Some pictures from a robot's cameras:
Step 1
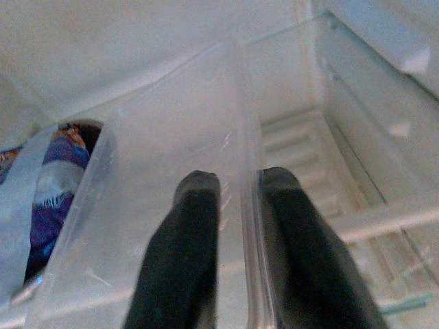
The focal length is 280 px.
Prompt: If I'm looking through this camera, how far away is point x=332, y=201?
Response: 303 mm

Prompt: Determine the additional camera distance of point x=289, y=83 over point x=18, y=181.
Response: 129 mm

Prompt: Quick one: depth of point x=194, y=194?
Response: 76 mm

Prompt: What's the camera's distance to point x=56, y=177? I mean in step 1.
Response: 191 mm

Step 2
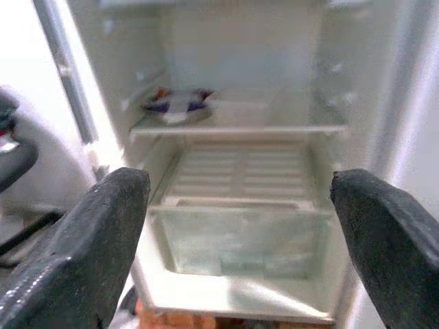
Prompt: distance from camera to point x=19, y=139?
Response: 914 mm

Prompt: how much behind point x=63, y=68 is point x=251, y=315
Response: 242 mm

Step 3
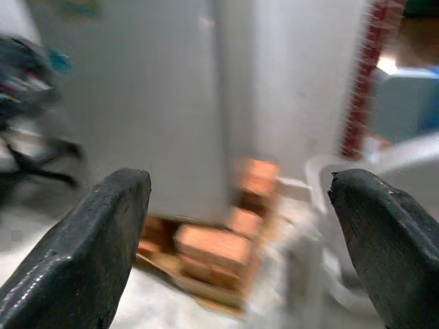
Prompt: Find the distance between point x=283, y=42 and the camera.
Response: 876 mm

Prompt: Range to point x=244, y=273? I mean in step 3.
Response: 817 mm

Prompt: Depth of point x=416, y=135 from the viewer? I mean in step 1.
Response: 198 mm

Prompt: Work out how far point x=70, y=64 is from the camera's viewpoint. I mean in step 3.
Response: 641 mm

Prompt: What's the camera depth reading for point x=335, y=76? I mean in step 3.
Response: 874 mm

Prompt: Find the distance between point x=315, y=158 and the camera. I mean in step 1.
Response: 343 mm

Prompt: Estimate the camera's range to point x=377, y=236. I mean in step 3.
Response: 74 mm

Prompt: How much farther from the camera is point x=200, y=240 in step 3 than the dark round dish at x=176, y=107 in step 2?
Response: 341 mm

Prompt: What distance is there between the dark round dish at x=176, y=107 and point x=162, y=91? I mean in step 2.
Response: 115 mm

